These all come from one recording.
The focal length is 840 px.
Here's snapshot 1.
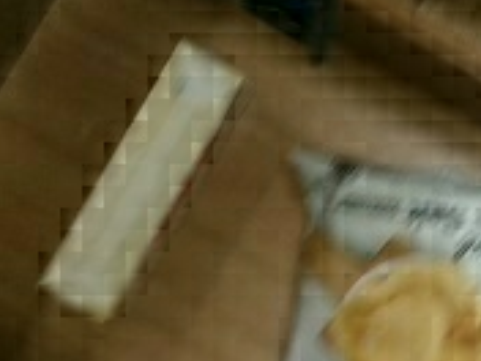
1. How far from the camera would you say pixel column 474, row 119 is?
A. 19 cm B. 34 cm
B. 34 cm
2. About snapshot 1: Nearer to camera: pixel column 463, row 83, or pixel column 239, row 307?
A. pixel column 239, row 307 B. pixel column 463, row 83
B. pixel column 463, row 83
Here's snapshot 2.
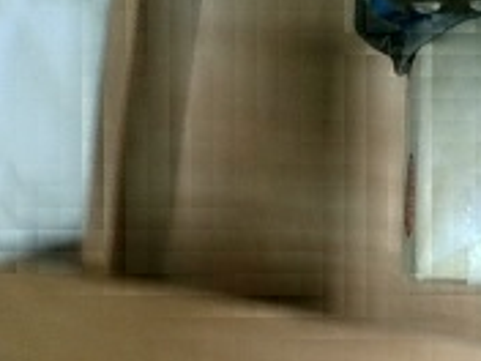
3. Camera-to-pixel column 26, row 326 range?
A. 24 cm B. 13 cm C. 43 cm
A. 24 cm
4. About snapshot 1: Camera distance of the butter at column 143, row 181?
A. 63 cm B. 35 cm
B. 35 cm
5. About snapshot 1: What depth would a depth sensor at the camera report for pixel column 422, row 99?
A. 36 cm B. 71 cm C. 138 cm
A. 36 cm
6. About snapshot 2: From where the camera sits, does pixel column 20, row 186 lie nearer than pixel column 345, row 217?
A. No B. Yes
A. No
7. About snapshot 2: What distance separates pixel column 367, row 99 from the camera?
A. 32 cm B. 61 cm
A. 32 cm
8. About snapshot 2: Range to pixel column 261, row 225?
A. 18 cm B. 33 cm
B. 33 cm
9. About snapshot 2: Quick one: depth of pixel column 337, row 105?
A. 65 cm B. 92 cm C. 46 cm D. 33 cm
D. 33 cm
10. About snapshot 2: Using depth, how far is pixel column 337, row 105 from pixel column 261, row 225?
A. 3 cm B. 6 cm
B. 6 cm
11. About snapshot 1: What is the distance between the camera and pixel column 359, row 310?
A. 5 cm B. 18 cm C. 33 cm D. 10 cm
C. 33 cm
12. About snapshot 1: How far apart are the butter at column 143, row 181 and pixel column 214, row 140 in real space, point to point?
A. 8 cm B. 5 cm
B. 5 cm
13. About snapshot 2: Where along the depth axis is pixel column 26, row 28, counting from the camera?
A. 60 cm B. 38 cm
B. 38 cm
